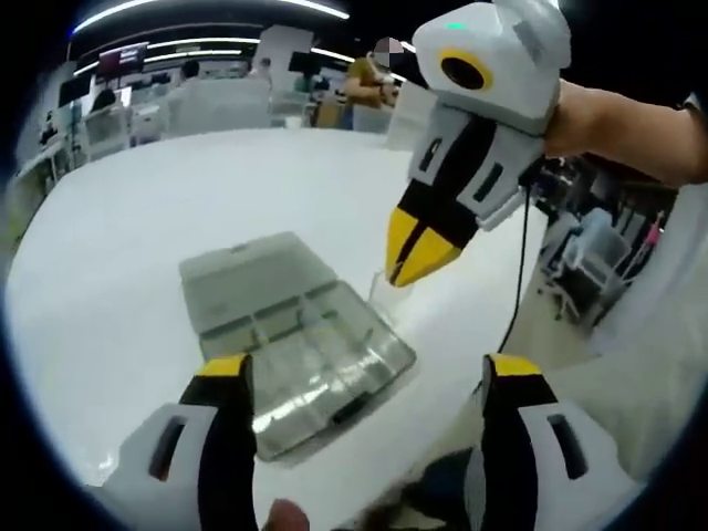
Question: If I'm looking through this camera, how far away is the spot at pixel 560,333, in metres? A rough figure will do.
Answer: 1.56 metres

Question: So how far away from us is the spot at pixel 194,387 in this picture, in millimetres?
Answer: 63 millimetres

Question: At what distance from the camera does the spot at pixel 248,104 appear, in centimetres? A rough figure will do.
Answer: 85 centimetres

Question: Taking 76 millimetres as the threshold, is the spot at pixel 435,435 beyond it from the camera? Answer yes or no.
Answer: yes

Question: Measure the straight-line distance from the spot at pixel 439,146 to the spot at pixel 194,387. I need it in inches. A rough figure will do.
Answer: 7 inches

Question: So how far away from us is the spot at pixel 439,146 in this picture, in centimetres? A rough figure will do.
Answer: 13 centimetres

